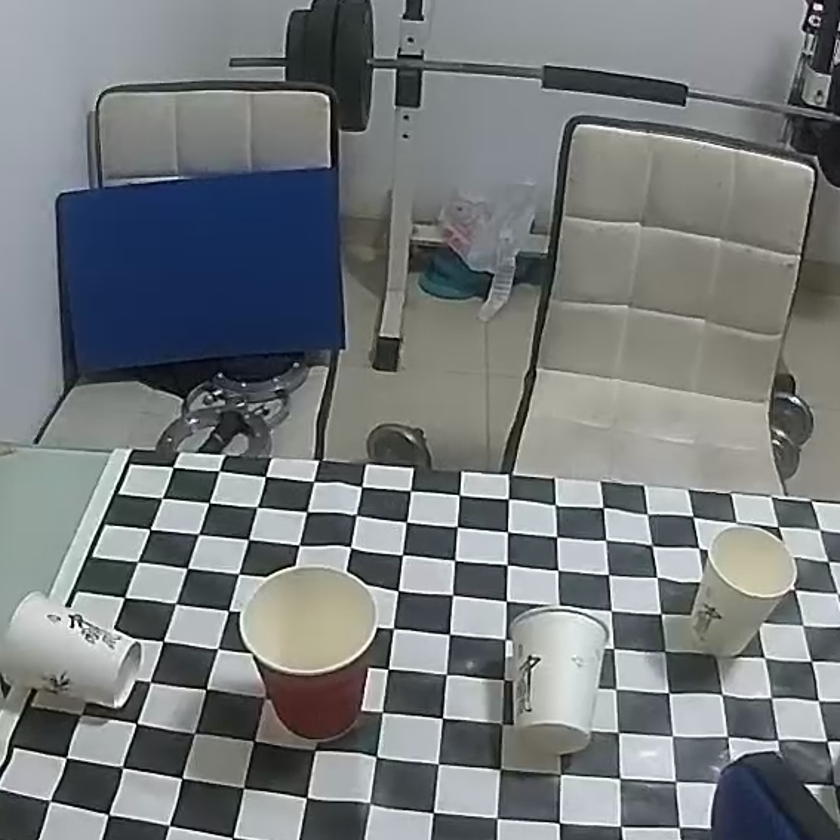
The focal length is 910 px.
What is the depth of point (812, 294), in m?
2.505
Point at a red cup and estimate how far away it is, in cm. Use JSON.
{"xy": [310, 652], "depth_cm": 59.7}
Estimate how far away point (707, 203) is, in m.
1.250
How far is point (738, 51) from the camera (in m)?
2.025
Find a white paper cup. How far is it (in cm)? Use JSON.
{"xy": [70, 652], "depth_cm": 63.4}
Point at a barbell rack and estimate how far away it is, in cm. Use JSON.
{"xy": [566, 82], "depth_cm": 189.8}
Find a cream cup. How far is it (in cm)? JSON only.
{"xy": [740, 588], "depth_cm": 63.0}
